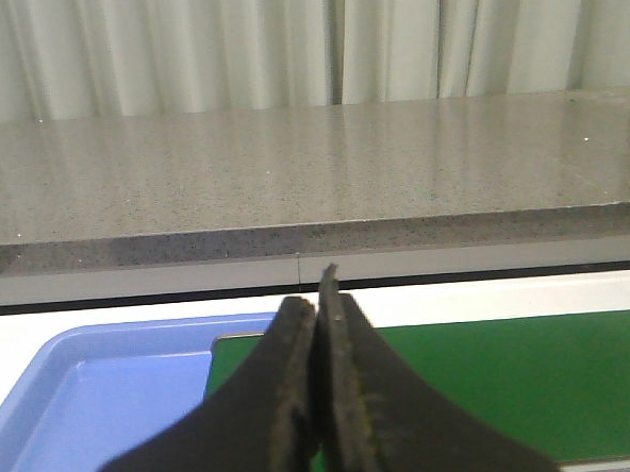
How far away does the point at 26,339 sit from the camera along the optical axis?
57.9 cm

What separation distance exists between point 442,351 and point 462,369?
24 millimetres

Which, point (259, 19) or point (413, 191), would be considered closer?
point (413, 191)

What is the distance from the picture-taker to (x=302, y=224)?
59.6 cm

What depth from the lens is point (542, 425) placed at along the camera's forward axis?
0.35 meters

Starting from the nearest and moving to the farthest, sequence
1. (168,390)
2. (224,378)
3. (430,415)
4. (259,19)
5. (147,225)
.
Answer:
(430,415) < (224,378) < (168,390) < (147,225) < (259,19)

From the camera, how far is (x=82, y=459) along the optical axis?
16.99 inches

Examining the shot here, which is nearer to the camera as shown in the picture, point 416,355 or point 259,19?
point 416,355

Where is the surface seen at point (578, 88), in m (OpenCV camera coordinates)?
(0.603, -0.338, 1.194)

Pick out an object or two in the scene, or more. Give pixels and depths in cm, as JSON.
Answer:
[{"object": "green belt", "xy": [528, 381], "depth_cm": 39.1}, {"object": "blue tray", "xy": [94, 392], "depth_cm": 49.9}]

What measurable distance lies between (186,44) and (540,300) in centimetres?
85.0

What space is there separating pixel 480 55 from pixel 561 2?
0.628ft

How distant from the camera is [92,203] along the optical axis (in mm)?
685

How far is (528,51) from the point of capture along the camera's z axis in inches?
45.30

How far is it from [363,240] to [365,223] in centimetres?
2.3

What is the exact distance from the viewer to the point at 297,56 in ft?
3.67

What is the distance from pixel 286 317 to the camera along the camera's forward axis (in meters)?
0.10

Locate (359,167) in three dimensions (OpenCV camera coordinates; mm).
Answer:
(65, -101, 766)
